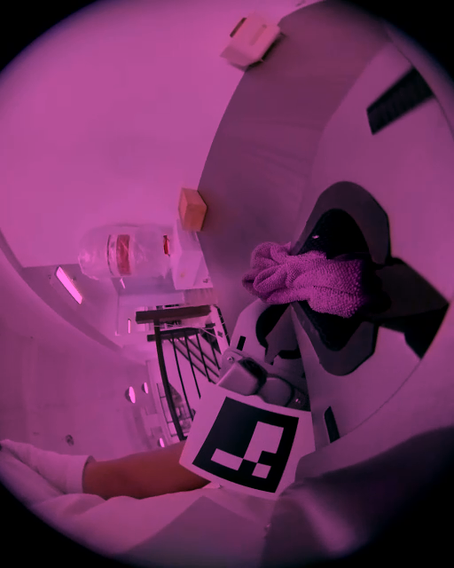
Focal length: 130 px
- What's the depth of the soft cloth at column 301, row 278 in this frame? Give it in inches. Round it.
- 3 in
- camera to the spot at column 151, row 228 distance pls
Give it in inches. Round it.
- 24 in
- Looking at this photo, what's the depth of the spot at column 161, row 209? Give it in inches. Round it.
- 25 in
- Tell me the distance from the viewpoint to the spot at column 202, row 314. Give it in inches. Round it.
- 85 in
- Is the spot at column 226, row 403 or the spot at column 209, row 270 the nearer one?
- The spot at column 226, row 403
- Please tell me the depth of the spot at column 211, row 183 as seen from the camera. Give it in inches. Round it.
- 18 in
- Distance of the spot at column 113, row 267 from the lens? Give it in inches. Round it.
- 20 in
